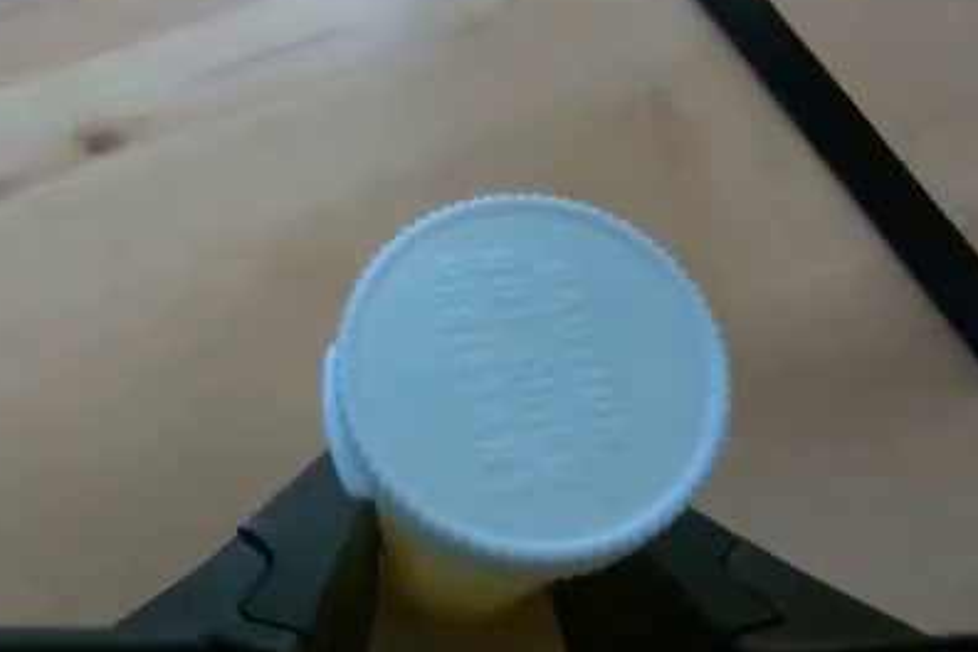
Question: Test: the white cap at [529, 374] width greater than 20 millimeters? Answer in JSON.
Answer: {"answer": true}

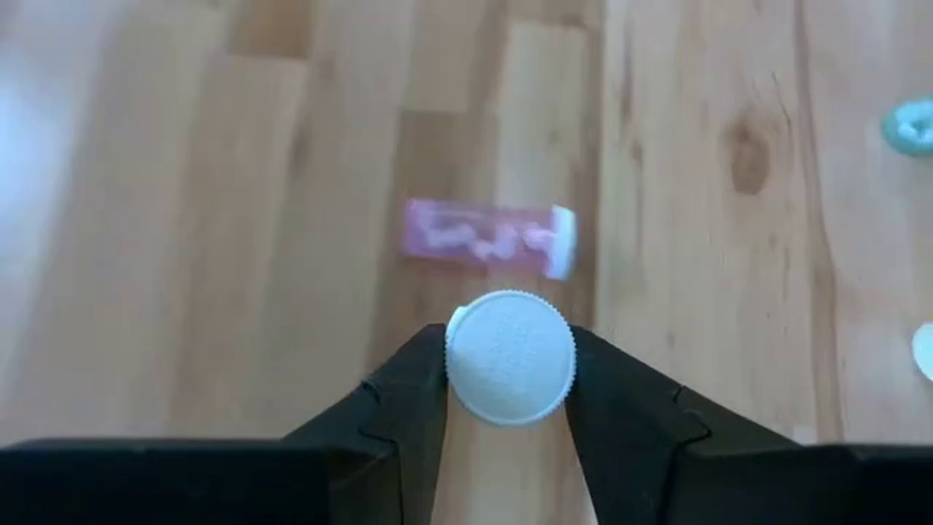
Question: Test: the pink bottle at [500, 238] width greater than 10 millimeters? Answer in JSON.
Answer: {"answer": true}

